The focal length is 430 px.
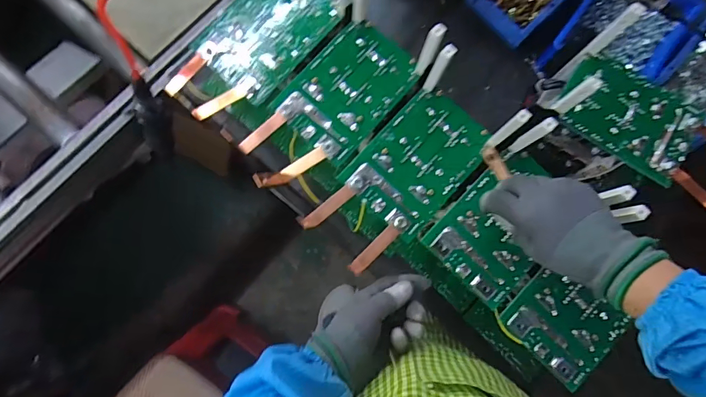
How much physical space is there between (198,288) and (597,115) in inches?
46.60

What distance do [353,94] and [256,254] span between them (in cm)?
93.7

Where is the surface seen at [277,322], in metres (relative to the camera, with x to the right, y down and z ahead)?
(-0.228, 0.374, 1.297)

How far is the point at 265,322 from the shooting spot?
129.7 cm

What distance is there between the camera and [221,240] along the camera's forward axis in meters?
1.320

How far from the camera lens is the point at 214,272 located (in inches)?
52.62

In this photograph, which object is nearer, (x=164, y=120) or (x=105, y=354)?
(x=164, y=120)

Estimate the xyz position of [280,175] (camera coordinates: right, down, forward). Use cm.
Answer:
(-8.7, -2.7, 51.0)

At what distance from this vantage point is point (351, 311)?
1.516 ft

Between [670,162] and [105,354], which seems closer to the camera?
[670,162]

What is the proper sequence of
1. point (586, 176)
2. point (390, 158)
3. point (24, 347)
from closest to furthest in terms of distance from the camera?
point (390, 158), point (586, 176), point (24, 347)

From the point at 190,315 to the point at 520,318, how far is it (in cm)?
111.7

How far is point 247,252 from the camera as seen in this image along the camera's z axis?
4.411ft

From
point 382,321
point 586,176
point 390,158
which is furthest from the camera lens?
point 586,176

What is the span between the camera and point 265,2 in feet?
1.758

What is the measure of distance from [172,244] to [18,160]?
47.0cm

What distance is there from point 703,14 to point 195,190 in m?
1.179

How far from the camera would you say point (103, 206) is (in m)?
1.222

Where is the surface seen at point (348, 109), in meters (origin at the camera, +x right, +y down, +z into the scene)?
(-0.005, -0.106, 0.510)

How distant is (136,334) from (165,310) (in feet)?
0.330

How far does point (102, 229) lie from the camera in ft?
4.039

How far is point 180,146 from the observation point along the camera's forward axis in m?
1.162

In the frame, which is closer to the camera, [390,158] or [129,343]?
[390,158]
